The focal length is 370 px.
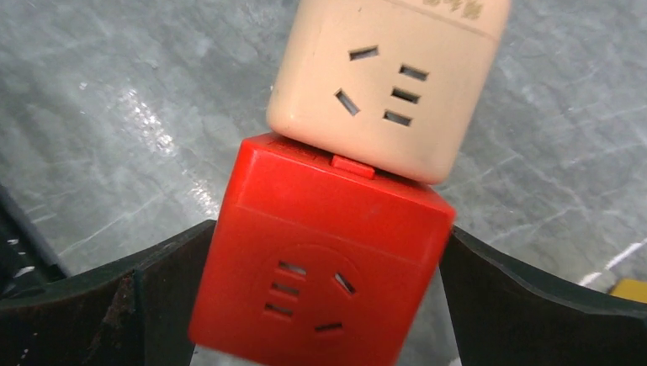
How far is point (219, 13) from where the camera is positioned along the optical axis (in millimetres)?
155

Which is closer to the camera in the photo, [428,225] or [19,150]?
[428,225]

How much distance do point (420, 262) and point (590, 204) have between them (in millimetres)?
114

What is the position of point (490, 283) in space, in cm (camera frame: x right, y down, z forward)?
(4.5, 2.7, 9.5)

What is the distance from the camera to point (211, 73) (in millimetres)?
157

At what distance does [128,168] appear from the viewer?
0.522 feet

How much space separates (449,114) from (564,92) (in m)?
0.09

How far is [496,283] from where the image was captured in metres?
0.09

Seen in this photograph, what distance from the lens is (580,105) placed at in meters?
0.15

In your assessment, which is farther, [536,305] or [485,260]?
[485,260]

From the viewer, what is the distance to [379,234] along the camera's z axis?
92 millimetres

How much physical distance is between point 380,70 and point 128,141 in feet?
0.38

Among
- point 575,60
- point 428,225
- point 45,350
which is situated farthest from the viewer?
point 575,60

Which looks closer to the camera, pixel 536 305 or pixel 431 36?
pixel 536 305

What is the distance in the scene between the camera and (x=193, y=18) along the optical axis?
0.16 metres

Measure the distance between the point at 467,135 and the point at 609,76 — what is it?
6.9 centimetres

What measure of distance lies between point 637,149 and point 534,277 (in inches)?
4.63

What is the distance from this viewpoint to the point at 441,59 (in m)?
0.10

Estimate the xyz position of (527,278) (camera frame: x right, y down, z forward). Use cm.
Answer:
(4.9, 2.3, 8.5)

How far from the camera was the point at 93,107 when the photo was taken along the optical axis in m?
0.16

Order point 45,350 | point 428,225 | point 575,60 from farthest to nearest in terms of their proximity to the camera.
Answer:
point 575,60, point 428,225, point 45,350

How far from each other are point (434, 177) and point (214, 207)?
9.8cm

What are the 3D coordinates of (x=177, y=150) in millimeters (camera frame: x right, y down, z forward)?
(-62, -14, 158)
